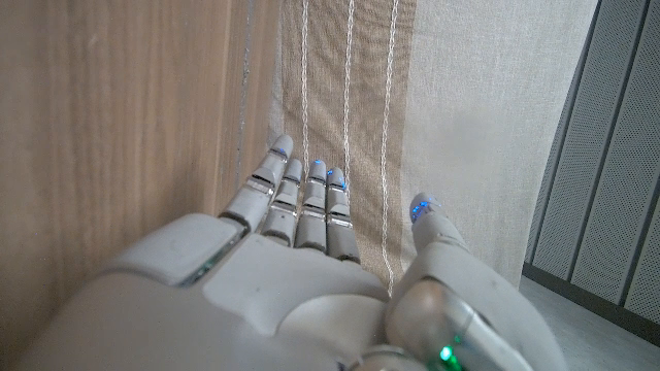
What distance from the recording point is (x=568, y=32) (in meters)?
0.611

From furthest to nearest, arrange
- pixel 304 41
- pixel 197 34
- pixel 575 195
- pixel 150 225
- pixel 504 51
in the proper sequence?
pixel 575 195 → pixel 504 51 → pixel 304 41 → pixel 197 34 → pixel 150 225

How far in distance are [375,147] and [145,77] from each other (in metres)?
0.535

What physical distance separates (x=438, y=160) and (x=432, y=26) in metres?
0.307

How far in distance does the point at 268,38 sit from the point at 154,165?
0.381 meters

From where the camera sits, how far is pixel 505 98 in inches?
24.75

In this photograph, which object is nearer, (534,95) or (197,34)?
(197,34)

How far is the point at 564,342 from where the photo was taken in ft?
2.618

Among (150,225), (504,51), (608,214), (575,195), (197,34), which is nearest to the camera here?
(150,225)

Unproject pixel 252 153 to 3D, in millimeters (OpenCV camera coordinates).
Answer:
(-140, -64, 395)

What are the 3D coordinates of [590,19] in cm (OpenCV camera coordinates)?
(67.4, -42.5, 60.8)

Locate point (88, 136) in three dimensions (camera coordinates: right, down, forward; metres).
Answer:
(-0.096, -0.021, 0.090)

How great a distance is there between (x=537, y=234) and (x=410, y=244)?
43.37 inches

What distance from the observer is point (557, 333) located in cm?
84.7

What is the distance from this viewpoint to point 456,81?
60.1 centimetres

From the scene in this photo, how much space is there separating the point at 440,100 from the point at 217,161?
578 millimetres

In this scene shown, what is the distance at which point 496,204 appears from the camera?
0.691 metres

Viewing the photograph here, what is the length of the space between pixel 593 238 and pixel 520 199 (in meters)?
0.744

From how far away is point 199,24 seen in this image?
167 mm

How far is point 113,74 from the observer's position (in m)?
0.099

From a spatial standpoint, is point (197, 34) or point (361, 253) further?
point (361, 253)

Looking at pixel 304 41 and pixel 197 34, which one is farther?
pixel 304 41

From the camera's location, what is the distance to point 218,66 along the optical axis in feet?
0.692
